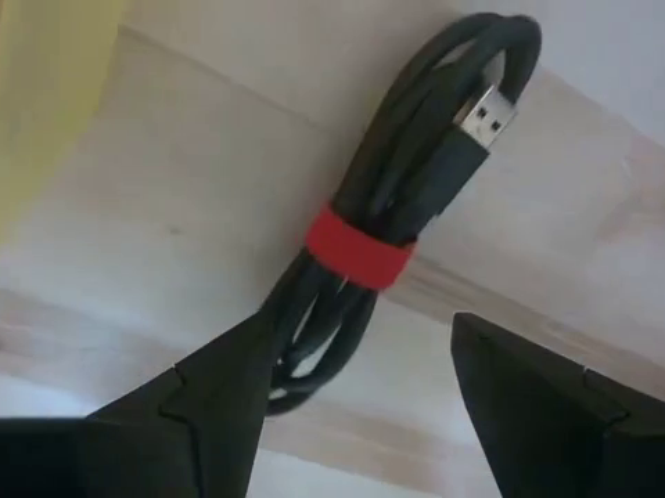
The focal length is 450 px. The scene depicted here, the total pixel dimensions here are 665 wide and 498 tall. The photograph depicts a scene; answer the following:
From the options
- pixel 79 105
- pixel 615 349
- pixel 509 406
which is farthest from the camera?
pixel 615 349

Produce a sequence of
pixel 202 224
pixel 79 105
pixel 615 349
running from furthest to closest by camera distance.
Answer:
pixel 615 349
pixel 202 224
pixel 79 105

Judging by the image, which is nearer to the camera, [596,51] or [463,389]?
[463,389]

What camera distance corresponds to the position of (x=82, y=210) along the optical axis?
13.8 cm

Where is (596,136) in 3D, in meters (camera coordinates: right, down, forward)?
(0.084, -0.036, 0.144)

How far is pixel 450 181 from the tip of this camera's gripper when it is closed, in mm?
46

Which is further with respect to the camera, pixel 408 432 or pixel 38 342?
pixel 408 432

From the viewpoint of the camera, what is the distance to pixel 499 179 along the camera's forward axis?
14.7 centimetres

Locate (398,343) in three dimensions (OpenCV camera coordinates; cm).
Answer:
(2.6, 3.7, 17.7)

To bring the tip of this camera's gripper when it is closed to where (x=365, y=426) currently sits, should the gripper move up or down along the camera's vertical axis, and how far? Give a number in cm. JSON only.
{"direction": "down", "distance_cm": 6.0}

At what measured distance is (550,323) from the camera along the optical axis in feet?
0.59

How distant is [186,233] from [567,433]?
0.12m

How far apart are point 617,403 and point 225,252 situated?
117 millimetres

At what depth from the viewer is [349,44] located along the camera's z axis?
123 mm

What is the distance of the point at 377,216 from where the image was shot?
0.411ft

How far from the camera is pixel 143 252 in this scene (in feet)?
0.48

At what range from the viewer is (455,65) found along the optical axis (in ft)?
0.37

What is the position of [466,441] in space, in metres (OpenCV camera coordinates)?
(0.062, 0.091, 0.210)

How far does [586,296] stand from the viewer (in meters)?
0.17

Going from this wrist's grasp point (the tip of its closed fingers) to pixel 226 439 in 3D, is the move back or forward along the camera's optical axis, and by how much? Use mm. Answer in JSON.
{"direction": "back", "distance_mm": 40}

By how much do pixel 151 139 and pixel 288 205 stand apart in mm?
45

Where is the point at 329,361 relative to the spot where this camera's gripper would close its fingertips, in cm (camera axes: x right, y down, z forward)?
(-0.9, 1.7, 3.5)

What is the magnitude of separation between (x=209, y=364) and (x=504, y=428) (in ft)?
0.18

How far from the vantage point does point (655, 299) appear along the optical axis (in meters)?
0.18

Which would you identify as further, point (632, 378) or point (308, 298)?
point (632, 378)

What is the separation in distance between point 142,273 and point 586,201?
0.504ft

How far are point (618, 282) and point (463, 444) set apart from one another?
100mm
